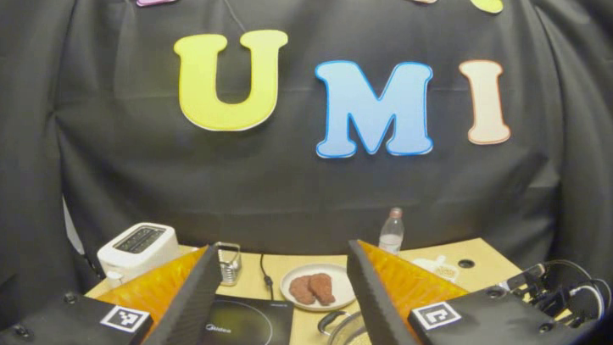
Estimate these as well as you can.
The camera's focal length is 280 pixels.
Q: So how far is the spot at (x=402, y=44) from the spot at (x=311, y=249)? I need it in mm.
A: About 773 millimetres apart.
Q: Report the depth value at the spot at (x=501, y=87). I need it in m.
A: 0.709 metres.
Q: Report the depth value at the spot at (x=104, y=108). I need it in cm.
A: About 66.6 centimetres from the camera.
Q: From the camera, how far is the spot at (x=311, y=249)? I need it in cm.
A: It's about 85.5 centimetres away.
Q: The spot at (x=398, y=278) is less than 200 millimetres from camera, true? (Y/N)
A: Y.
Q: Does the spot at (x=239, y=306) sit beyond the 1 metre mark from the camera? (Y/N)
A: N.
